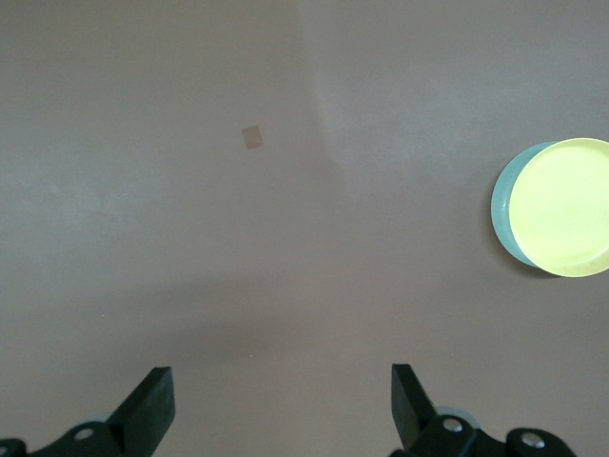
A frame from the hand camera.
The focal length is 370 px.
Operator: Report the point-to-point distance between the green plate @ column 503, row 199 and the spot at column 357, row 203.
Robot: 7.9 inches
Operator: From where this photo was taken, how far away is the yellow plate @ column 565, row 205?
Robot: 20.2 inches
Operator: What distance separates the spot at column 357, row 203 from the camera?
Robot: 20.7 inches
Operator: Find the depth of the green plate @ column 503, row 199.
Robot: 19.9 inches
Operator: Give me the direct distance from the yellow plate @ column 565, row 205 to the spot at column 341, row 169.
Robot: 12.6 inches
Operator: Calculate the distance from the spot at column 99, row 92 to the spot at column 88, row 107.
Robot: 1.0 inches
Operator: Give me the depth of the spot at column 341, row 169.
Robot: 20.6 inches
